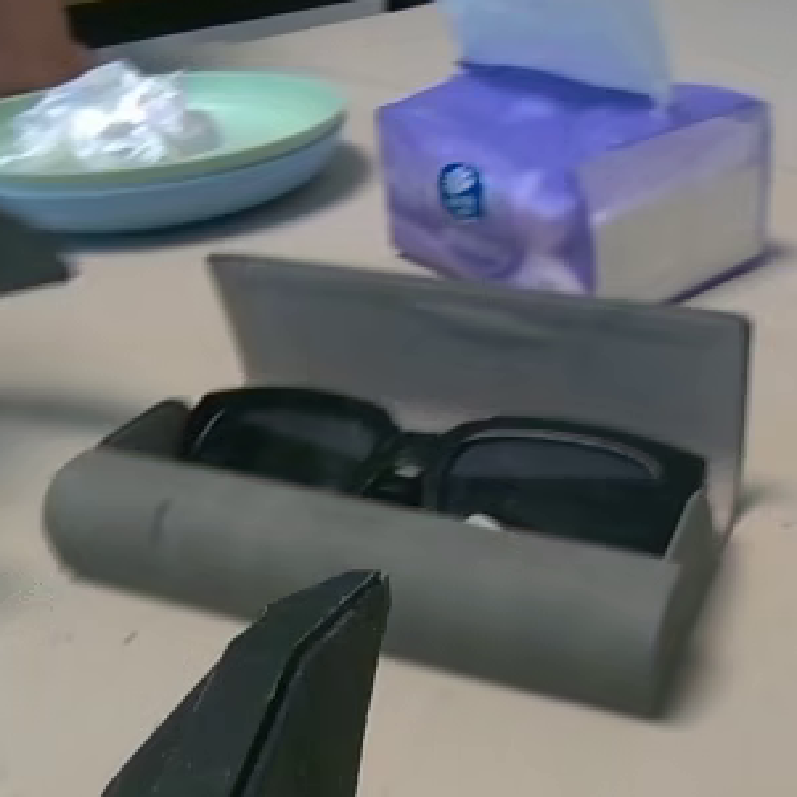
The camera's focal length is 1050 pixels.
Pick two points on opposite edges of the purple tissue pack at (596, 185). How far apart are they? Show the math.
True size ≈ 14.6 cm
Opposite edges: (383, 168), (766, 200)
Size in the image = √((766 − 383)² + (200 − 168)²) = 384 px
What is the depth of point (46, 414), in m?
0.319
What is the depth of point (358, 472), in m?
0.253
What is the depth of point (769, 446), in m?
0.298
